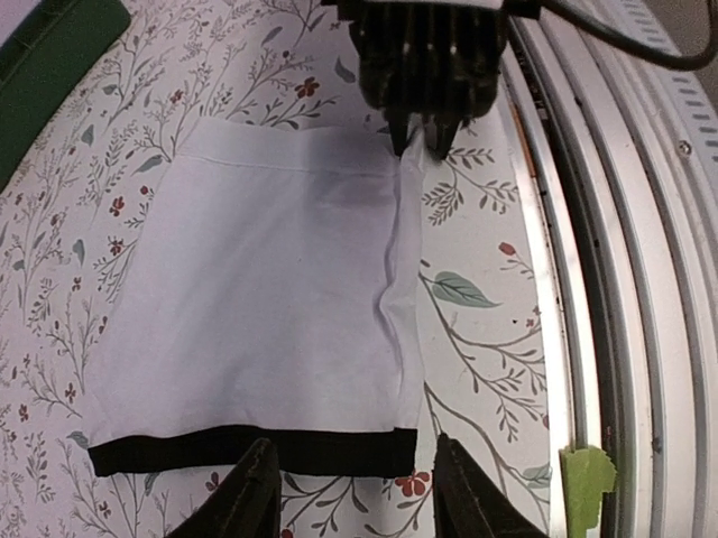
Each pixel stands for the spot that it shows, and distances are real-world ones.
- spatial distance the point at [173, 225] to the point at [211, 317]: 66 millimetres.
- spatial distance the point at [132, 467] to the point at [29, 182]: 339 millimetres.
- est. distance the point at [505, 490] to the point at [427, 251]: 123 millimetres.
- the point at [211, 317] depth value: 196 millimetres.
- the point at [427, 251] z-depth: 190 millimetres.
